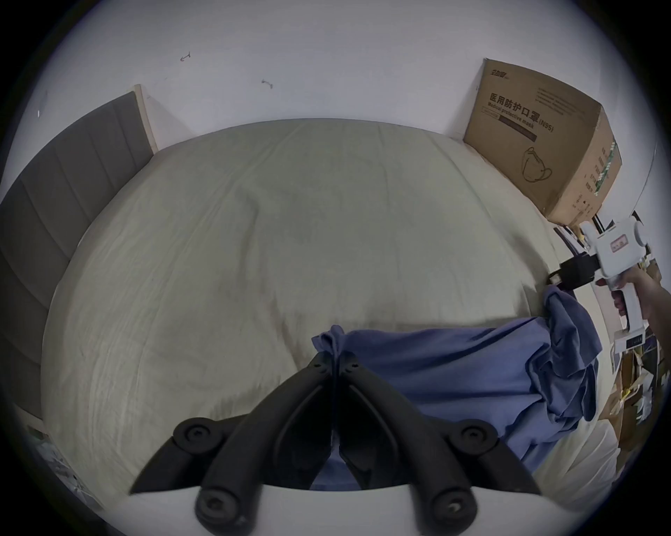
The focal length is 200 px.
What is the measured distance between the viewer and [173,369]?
0.137 metres

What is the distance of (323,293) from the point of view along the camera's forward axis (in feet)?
0.653

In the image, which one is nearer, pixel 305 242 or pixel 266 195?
pixel 305 242

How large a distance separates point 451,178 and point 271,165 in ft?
1.333

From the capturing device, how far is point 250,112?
0.593 metres

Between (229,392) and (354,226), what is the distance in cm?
23.7

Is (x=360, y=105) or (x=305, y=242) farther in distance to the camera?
(x=360, y=105)

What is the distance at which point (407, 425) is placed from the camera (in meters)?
0.048

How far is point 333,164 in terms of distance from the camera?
369 mm

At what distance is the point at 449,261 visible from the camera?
0.235 m

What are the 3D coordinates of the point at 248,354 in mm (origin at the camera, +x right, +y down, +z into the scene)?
(-79, 77, 158)

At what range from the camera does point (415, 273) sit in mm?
220

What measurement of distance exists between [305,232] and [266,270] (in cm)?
7.0

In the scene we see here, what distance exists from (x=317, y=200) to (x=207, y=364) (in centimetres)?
25.7

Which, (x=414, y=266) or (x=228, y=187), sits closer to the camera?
(x=414, y=266)

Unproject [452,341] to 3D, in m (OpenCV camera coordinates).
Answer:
(0.113, 0.070, 0.163)

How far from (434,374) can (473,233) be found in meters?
0.242

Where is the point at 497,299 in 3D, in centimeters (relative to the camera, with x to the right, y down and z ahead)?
(21.3, 4.1, 20.3)

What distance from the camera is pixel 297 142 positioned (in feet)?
1.477

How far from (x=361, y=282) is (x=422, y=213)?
0.561 feet

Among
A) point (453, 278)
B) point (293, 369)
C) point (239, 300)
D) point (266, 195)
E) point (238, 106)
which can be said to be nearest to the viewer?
point (293, 369)

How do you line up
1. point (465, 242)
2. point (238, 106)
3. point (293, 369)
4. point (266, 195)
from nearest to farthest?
1. point (293, 369)
2. point (465, 242)
3. point (266, 195)
4. point (238, 106)

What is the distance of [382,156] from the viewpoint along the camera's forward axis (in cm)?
41.2
